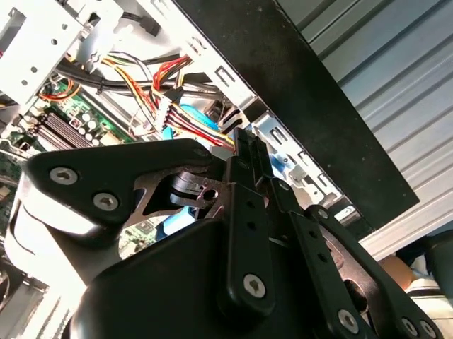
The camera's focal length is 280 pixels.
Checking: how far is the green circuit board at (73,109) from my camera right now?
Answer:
31 cm
